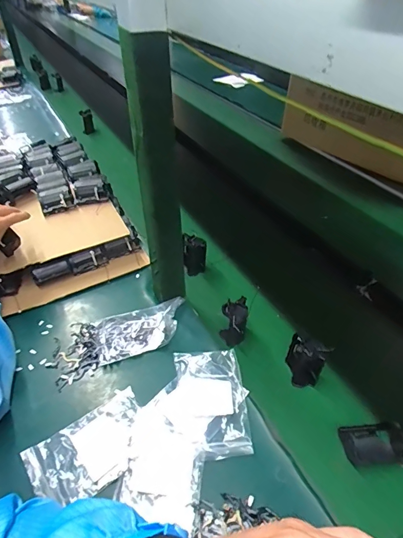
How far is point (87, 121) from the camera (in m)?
1.254
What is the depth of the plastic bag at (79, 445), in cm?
47.7
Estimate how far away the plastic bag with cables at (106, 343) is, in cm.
60.4
